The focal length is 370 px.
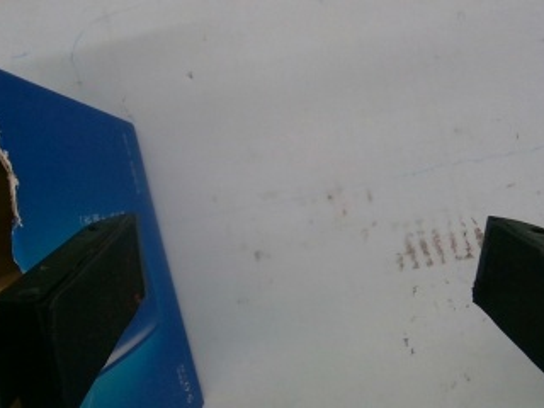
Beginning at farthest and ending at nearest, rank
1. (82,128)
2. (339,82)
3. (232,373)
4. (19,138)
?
(232,373) > (339,82) > (82,128) > (19,138)

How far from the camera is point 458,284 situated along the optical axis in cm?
30.2

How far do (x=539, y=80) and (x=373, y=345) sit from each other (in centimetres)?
25.0

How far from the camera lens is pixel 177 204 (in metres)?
0.308

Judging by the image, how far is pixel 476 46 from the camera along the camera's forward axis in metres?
0.287

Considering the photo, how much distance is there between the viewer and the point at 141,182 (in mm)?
293

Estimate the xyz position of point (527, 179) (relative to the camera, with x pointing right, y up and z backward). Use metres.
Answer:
(0.204, 0.020, -0.293)

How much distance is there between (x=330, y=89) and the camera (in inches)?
11.61

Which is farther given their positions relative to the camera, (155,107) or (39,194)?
(155,107)

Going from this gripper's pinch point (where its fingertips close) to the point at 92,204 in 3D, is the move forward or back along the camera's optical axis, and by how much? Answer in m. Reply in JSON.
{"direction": "forward", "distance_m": 0.097}

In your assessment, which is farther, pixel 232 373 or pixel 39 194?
pixel 232 373

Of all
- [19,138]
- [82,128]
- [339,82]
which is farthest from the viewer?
[339,82]

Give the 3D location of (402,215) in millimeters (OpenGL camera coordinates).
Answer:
(106, -9, -300)

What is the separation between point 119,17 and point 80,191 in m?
0.175

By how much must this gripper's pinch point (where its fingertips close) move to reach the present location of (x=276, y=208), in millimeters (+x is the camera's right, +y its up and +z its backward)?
(-6, 4, -190)

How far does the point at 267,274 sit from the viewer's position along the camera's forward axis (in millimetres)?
309

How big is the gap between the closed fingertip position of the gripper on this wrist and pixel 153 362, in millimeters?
188

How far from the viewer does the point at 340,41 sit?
0.957 ft

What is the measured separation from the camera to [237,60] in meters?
0.297

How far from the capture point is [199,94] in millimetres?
300

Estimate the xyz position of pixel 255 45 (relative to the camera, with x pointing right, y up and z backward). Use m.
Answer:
(-0.013, 0.127, -0.295)

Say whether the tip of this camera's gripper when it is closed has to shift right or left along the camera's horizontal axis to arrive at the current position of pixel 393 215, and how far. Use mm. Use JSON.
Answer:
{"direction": "right", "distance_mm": 90}

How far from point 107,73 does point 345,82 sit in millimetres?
194

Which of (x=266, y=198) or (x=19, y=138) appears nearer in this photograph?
(x=19, y=138)

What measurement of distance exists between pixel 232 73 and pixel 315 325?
219 millimetres

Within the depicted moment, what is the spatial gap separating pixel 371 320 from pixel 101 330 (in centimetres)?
27.0

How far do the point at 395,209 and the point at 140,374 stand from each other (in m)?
0.220
